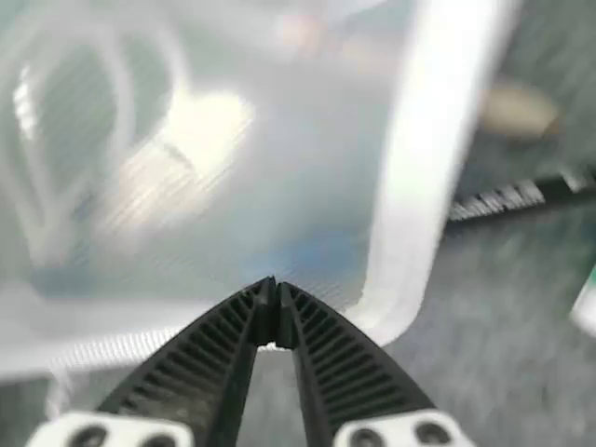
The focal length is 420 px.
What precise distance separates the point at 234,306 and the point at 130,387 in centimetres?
3.7

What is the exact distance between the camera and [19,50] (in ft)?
0.411

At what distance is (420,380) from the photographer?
0.158 m

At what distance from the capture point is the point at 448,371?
0.156 m

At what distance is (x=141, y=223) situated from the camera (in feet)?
0.471

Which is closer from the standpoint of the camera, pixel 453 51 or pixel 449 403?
pixel 453 51

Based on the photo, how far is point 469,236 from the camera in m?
0.139

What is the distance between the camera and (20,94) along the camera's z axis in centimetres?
13.0

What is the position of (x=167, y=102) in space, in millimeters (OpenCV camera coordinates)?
(-43, -37, 129)

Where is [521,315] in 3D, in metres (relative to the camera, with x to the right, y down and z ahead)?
(0.075, 0.032, 0.147)

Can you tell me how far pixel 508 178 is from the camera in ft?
0.434

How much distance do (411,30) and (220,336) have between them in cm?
9.8

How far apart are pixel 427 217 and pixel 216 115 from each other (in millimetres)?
75

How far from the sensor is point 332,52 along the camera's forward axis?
4.80 inches

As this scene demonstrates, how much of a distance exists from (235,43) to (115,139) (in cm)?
4.9

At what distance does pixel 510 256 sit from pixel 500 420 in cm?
6.8

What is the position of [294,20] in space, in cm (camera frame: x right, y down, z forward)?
(-0.3, -5.8, 11.9)

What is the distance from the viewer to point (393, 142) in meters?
0.130

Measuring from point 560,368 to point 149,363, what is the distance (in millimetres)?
142

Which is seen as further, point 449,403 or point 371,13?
point 449,403

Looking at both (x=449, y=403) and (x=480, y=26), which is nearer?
(x=480, y=26)
